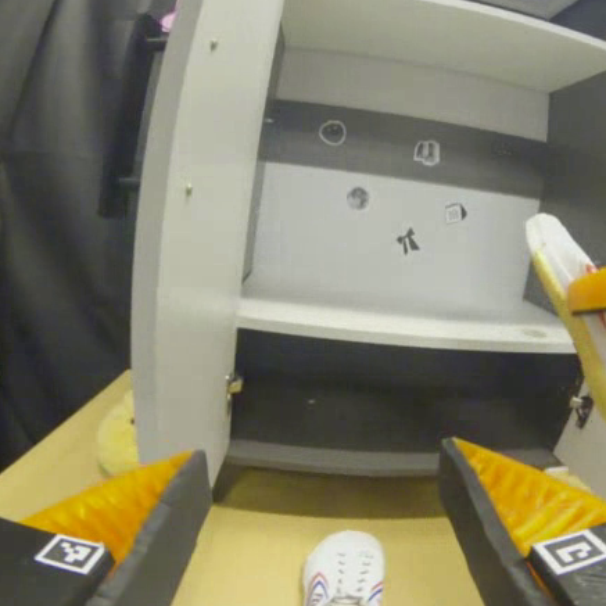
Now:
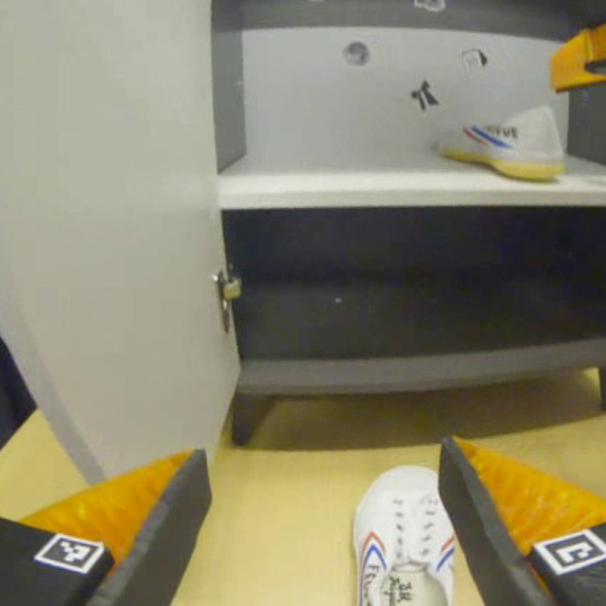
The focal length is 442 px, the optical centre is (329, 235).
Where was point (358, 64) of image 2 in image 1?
[357, 208]
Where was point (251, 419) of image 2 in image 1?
[227, 484]
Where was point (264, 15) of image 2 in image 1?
[286, 152]
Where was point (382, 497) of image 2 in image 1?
[329, 550]
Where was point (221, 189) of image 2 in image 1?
[240, 311]
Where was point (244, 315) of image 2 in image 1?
[239, 406]
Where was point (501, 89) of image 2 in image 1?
[473, 241]
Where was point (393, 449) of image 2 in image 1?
[341, 516]
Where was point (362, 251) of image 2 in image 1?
[336, 362]
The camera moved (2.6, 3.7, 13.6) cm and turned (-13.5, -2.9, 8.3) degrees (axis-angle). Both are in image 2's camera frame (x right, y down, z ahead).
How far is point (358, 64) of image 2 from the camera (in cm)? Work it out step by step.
In image 1: (357, 208)
Lens distortion: too large to triangulate
Estimated depth ≈ 60.7 cm
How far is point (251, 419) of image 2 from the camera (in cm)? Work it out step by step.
In image 1: (227, 484)
Lens distortion: too large to triangulate
Estimated depth ≈ 45.7 cm
